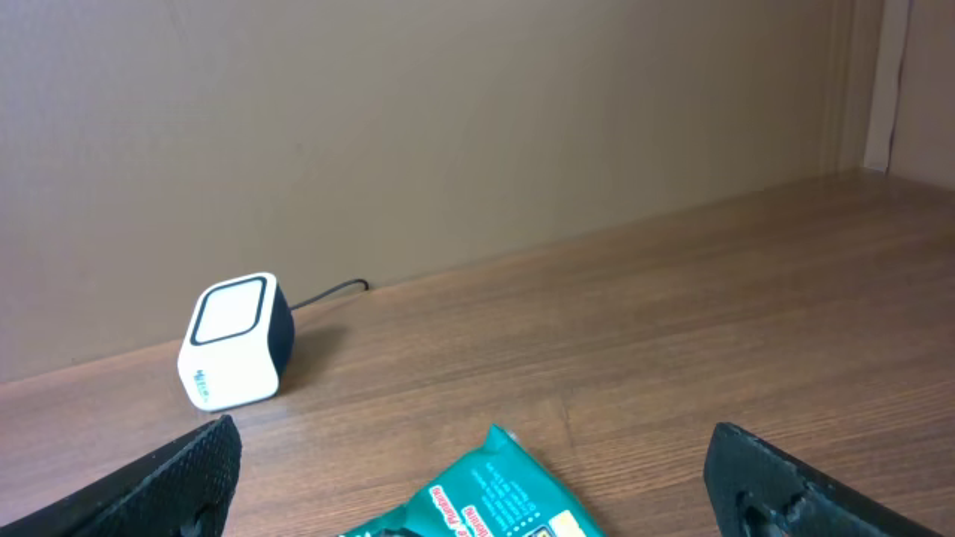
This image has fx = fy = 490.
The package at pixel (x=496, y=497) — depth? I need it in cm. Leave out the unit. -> 27.0
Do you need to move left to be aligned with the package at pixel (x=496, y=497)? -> No.
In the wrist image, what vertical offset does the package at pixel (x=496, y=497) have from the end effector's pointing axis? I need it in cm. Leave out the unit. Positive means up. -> -15.9
